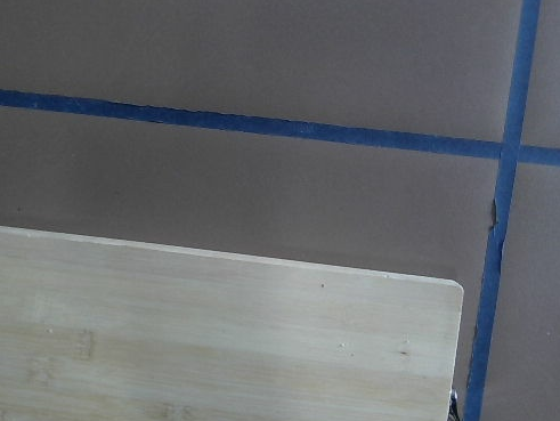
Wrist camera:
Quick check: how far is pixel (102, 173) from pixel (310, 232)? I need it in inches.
5.3in
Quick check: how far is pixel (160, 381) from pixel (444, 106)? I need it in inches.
9.3in
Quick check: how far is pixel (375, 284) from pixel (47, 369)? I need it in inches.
8.1in
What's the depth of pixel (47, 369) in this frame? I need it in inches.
12.7in
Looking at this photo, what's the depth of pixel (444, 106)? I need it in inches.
12.4in
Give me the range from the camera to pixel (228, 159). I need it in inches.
12.7in
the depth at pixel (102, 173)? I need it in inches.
12.8in
